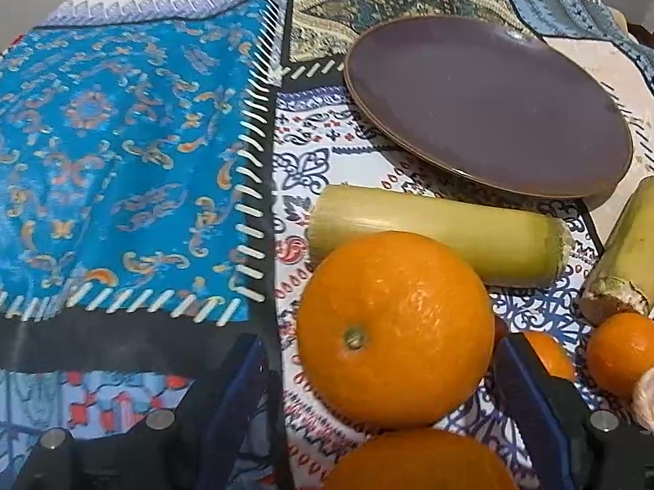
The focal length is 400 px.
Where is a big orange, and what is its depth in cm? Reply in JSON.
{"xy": [395, 331], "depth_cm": 10.8}
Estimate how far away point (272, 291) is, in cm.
16.3
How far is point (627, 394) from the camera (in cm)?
13.3
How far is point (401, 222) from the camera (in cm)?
15.9
